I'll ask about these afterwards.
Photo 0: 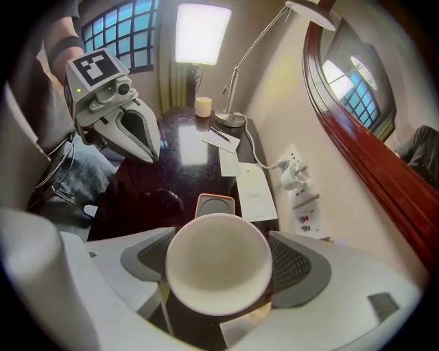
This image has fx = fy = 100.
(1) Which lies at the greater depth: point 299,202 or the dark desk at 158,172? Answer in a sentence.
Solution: Ranking point 299,202 and the dark desk at 158,172 by depth, the farther comes out as the dark desk at 158,172.
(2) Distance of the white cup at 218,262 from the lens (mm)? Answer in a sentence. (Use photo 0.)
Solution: Seen from the camera, the white cup at 218,262 lies at a depth of 90mm.
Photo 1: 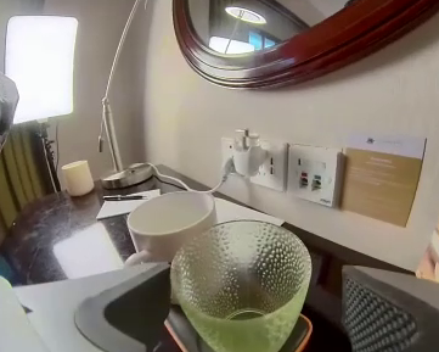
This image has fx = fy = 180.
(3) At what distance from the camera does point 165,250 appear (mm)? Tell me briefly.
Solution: The distance between the lens and point 165,250 is 135mm.
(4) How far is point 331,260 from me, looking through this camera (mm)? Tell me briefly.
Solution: Measured from the camera, point 331,260 is 209mm away.
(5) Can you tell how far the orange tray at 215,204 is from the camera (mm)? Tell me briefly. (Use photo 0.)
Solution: The depth of the orange tray at 215,204 is 258mm.
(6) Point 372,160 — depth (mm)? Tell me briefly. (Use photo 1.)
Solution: Measured from the camera, point 372,160 is 182mm away.
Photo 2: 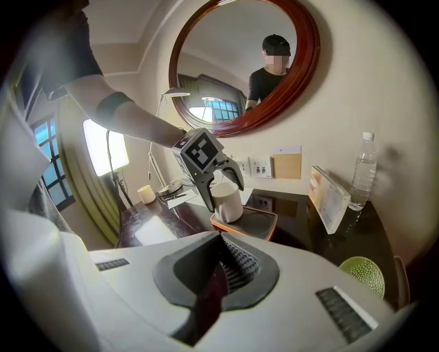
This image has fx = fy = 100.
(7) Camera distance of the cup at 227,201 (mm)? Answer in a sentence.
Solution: From the viewpoint of this photo, the cup at 227,201 is 249mm away.
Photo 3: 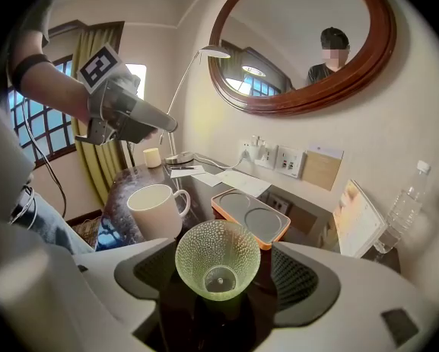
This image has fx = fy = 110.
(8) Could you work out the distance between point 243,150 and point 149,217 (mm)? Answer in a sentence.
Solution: The vector from point 243,150 to point 149,217 has a length of 437mm.
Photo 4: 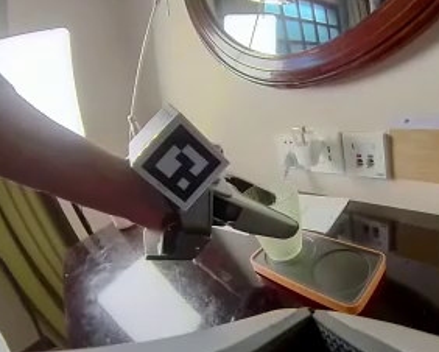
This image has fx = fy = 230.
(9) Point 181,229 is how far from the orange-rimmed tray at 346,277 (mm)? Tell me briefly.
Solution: The orange-rimmed tray at 346,277 and point 181,229 are 197mm apart.
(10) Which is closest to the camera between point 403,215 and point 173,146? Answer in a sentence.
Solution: In this photo, of point 403,215 and point 173,146, the one closer to the camera is point 173,146.
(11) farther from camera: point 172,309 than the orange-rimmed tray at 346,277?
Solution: yes
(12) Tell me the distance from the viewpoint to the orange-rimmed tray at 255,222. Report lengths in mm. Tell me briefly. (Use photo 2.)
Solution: The orange-rimmed tray at 255,222 is at a depth of 255mm.
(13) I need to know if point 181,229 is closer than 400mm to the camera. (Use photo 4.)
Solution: yes
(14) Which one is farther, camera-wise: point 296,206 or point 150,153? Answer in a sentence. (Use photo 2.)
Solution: Of point 296,206 and point 150,153, the one sitting further away is point 150,153.
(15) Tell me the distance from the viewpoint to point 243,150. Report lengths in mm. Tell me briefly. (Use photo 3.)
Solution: Looking through the camera, point 243,150 is about 495mm away.
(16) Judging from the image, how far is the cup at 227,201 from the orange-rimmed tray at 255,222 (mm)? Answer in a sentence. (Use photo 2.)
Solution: The cup at 227,201 and the orange-rimmed tray at 255,222 sit about 98mm from each other.
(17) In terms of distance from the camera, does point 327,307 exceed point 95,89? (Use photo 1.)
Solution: no
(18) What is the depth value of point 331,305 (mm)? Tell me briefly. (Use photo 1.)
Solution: The depth at point 331,305 is 149mm.
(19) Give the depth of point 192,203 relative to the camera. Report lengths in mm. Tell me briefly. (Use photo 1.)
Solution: The distance from the camera to point 192,203 is 192mm.
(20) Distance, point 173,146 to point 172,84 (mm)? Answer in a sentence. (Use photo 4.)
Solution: The segment joining point 173,146 and point 172,84 has a length of 839mm.
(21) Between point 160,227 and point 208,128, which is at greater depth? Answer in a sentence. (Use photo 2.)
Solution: From the camera's viewpoint, the farther of point 160,227 and point 208,128 is point 208,128.
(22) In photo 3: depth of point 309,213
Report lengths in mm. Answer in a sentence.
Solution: From where the picture was taken, point 309,213 is about 250mm away.
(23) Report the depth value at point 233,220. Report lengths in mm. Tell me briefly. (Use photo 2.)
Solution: Point 233,220 appears at a camera distance of 275mm.
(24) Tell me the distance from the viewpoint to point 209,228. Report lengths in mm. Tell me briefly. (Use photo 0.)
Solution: In camera coordinates, point 209,228 has a depth of 91mm.
